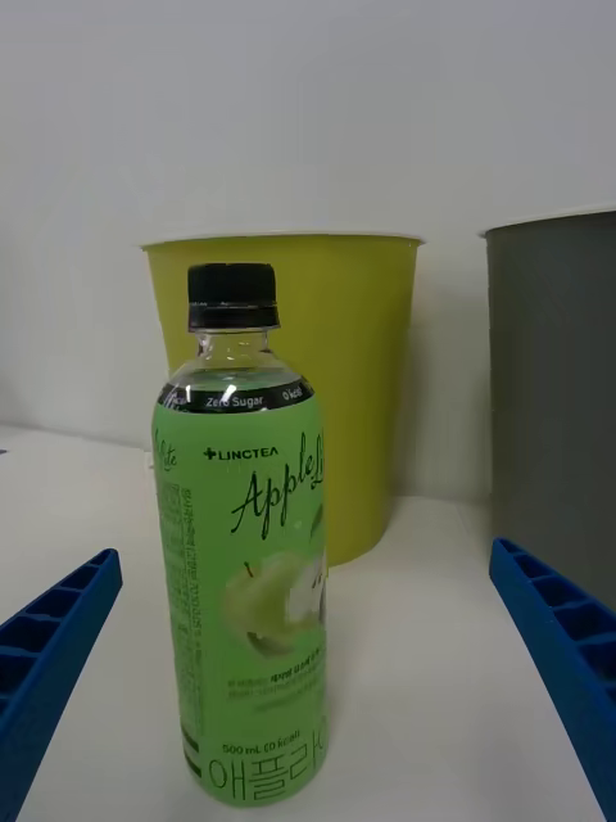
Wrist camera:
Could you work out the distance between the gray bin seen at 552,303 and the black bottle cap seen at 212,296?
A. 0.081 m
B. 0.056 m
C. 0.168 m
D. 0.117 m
C
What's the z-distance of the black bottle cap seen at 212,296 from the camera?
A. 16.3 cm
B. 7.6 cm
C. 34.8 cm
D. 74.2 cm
A
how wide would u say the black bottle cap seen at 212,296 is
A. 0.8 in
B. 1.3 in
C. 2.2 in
A
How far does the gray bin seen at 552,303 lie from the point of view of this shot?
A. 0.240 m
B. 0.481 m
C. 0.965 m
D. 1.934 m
A
